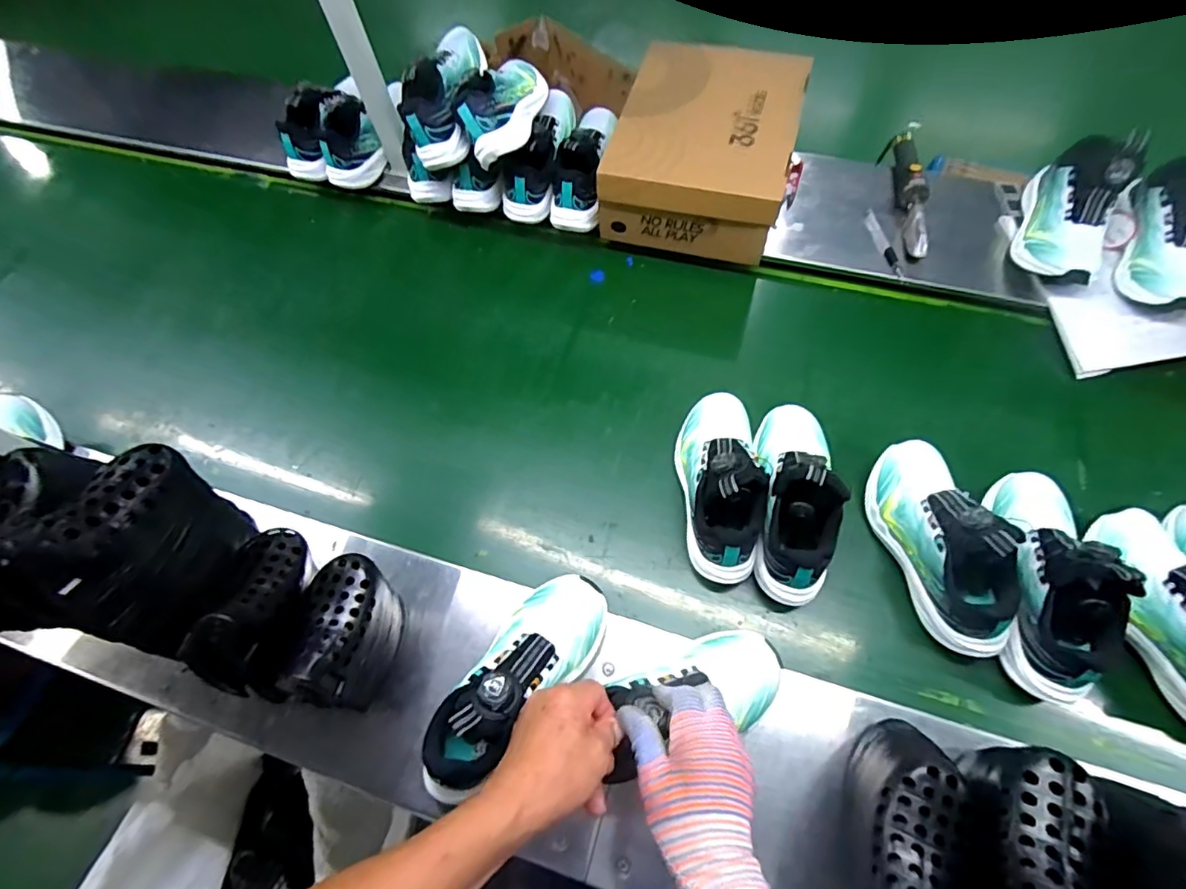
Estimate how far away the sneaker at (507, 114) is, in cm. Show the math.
Edge pixels: (466, 133), (545, 79)
Actual size across the view ≈ 13.6 cm
Apparent size = √((545 − 466)² + (133 − 79)²) = 96 px
Focal length ≈ 540 px
Depth = focal length × actual size ÷ apparent size = 540 × 13.6 ÷ 96 = 76.5 cm
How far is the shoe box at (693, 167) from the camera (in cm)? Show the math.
Edge pixels: (726, 46), (681, 255)
Actual size across the view ≈ 32.6 cm
Apparent size = √((726 − 681)² + (255 − 46)²) = 214 px
Depth = focal length × actual size ÷ apparent size = 540 × 32.6 ÷ 214 = 82.3 cm
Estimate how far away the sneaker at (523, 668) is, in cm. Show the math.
Edge pixels: (596, 588), (425, 787)
Actual size across the view ≈ 25.6 cm
Apparent size = √((596 − 425)² + (787 − 588)²) = 262 px
Depth = focal length × actual size ÷ apparent size = 540 × 25.6 ÷ 262 = 52.8 cm
